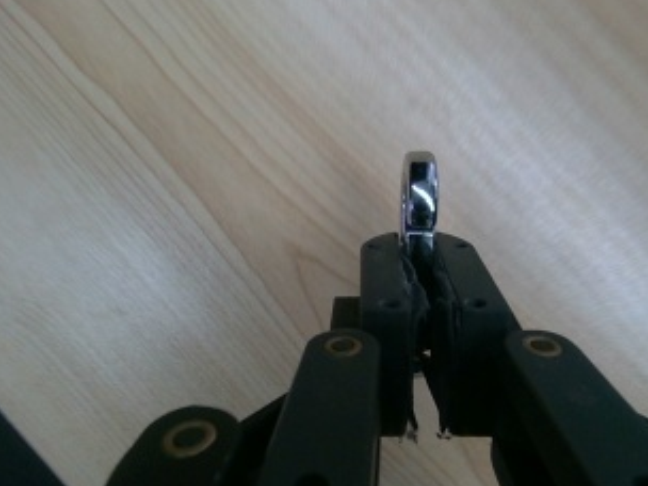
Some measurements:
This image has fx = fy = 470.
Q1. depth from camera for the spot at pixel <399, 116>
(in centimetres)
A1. 13.7cm

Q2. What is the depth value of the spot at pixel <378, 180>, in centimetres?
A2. 13.7cm

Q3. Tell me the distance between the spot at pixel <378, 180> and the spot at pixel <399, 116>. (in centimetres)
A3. 2.0cm

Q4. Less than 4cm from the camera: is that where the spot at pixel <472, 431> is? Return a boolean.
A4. False

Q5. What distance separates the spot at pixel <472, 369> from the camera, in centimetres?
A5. 7.6cm

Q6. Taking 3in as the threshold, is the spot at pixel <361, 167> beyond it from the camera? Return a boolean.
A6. True

